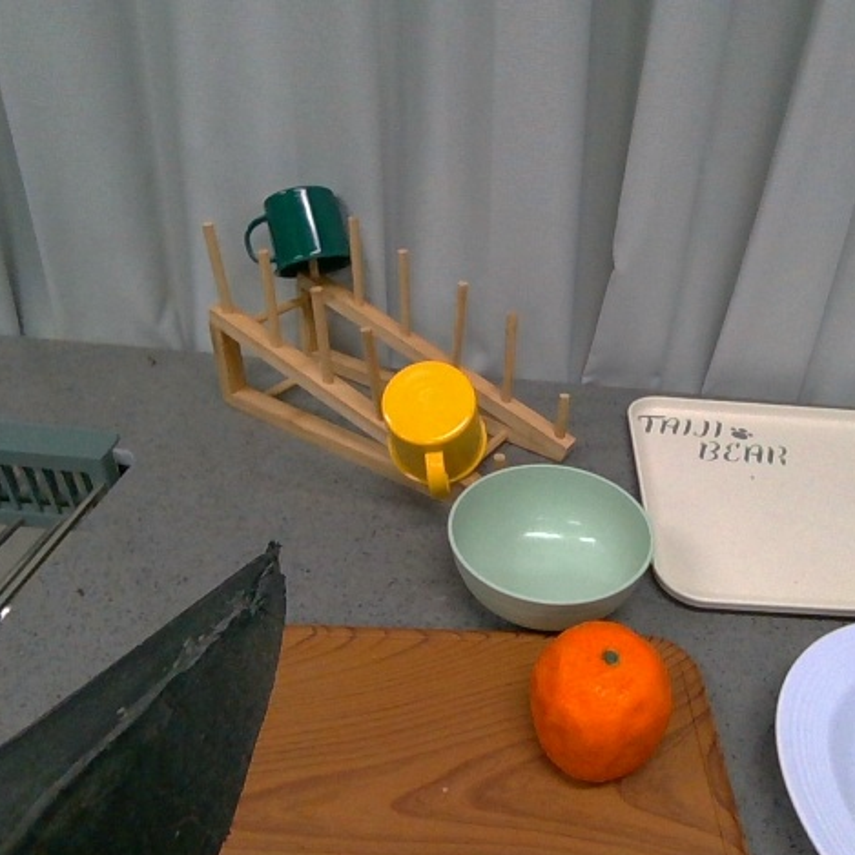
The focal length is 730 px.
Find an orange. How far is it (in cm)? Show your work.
Location: (600, 699)
Opposite edges: (586, 622), (617, 779)
Size in pixels = sqrt((617 - 586)^2 + (779 - 622)^2) = 160 px
Physical size ≈ 7.9 cm
Distance from the camera = focal length * physical size / size in pixels = 730 * 7.9 / 160 = 36.0 cm
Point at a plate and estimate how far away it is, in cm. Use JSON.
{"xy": [843, 750], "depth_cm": 39.8}
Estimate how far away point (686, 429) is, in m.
0.702
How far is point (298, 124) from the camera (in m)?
0.662
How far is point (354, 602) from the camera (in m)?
0.495
